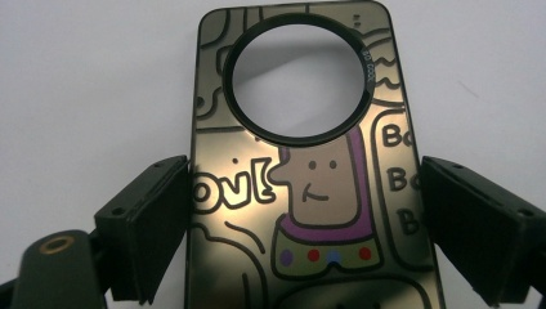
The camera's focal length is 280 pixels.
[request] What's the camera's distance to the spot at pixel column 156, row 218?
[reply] 0.068 metres.
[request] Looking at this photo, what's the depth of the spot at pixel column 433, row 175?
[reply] 0.079 metres.
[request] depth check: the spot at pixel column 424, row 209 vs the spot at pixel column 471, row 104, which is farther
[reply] The spot at pixel column 471, row 104.
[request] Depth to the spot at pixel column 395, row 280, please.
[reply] 0.079 metres.
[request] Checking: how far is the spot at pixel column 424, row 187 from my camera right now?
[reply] 0.084 metres.
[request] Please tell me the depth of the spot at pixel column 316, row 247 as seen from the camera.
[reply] 0.081 metres.
